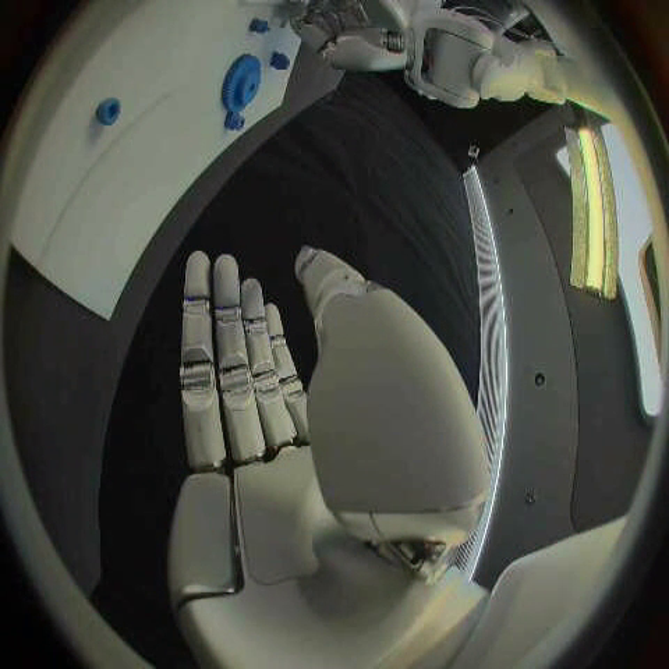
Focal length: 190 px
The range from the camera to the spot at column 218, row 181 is 23.6 centimeters.
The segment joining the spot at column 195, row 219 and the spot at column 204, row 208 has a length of 2.1 centimeters.
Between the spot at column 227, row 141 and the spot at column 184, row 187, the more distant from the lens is the spot at column 227, row 141.
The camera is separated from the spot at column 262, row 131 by 26.8 centimeters.
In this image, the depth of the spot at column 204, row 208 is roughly 23.9 centimeters.
